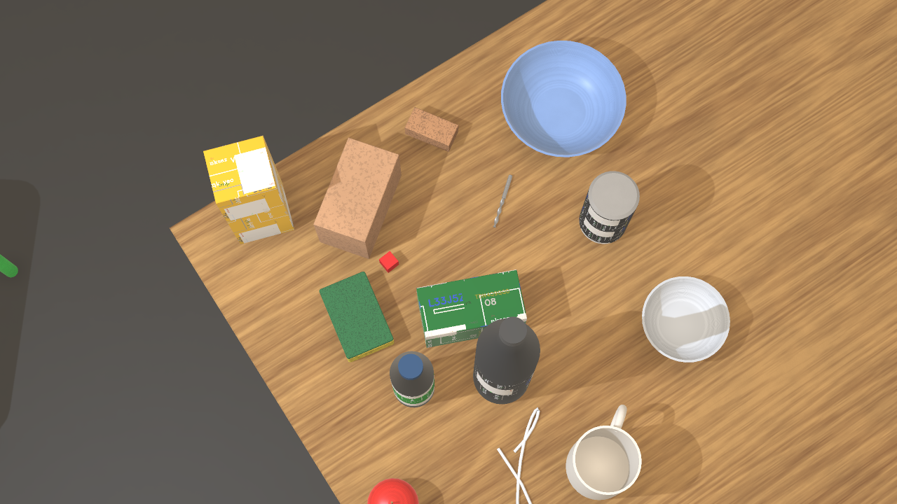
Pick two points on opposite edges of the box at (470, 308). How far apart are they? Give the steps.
True span ≈ 13.2 cm
Opposite edges: (421, 317), (522, 299)
Span in the image = √((522 − 421)² + (317 − 299)²) = 103 px
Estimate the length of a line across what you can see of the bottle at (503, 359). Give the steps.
True span ≈ 7.2 cm
Opposite edges: (475, 356), (536, 364)
Span in the image = √((536 − 475)² + (364 − 356)²) = 62 px
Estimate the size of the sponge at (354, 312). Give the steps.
True span ≈ 10.7 cm
Opposite edges: (341, 280), (372, 353)
Span in the image = √((372 − 341)² + (353 − 280)²) = 79 px
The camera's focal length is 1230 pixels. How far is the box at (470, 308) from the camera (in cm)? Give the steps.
Depth = focal length × true span ÷ span in the image = 1230 × 13.2 ÷ 103 = 157.6 cm
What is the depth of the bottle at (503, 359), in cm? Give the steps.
Depth = focal length × true span ÷ span in the image = 1230 × 7.2 ÷ 62 = 142.8 cm
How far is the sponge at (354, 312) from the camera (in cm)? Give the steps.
Depth = focal length × true span ÷ span in the image = 1230 × 10.7 ÷ 79 = 166.6 cm
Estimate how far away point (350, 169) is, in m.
1.62
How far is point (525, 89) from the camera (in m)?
1.73
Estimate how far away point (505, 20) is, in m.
2.78
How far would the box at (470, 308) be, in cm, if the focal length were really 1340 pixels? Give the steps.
Depth = focal length × true span ÷ span in the image = 1340 × 13.2 ÷ 103 = 171.7 cm
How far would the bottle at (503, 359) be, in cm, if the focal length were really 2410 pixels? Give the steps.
Depth = focal length × true span ÷ span in the image = 2410 × 7.2 ÷ 62 = 279.9 cm
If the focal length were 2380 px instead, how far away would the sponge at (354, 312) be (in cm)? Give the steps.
Depth = focal length × true span ÷ span in the image = 2380 × 10.7 ÷ 79 = 322.4 cm
